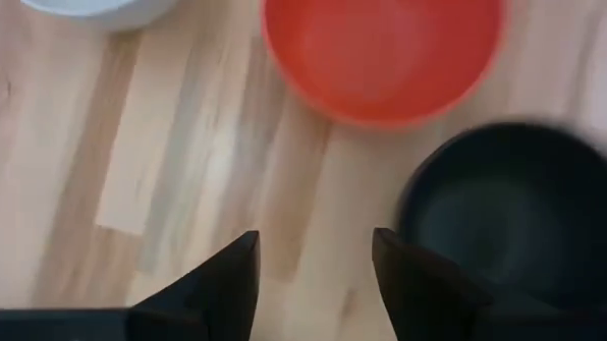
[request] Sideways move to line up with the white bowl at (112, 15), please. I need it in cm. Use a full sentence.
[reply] Laterally, the white bowl at (112, 15) lies away from the gripper tips by 12.6cm to the left.
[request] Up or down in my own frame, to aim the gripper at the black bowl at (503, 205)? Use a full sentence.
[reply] In the gripper's own frame, pointing straight at the black bowl at (503, 205) requires the gripper to move down.
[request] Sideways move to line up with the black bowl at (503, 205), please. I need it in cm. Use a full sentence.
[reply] Laterally, the black bowl at (503, 205) lies away from the gripper tips by 16.2cm to the right.
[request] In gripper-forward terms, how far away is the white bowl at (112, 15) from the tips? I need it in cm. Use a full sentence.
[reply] The approach-axis offset between the TCP and the white bowl at (112, 15) is 14.8cm.
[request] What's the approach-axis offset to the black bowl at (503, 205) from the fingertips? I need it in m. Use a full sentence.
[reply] Along the gripper's pointing direction, the black bowl at (503, 205) lies ahead of the fingertips by 0.140m.
